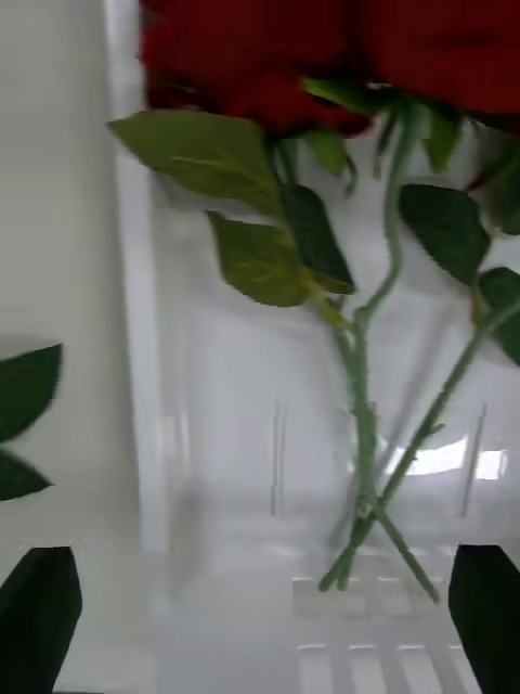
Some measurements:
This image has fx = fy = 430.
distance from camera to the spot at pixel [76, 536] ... 26.2 centimeters.
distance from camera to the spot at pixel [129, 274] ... 17.6 centimeters.
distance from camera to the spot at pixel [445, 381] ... 22.5 centimeters.
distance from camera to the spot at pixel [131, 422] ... 24.0 centimeters.
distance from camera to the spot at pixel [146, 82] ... 15.6 centimeters.
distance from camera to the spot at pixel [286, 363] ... 22.2 centimeters.
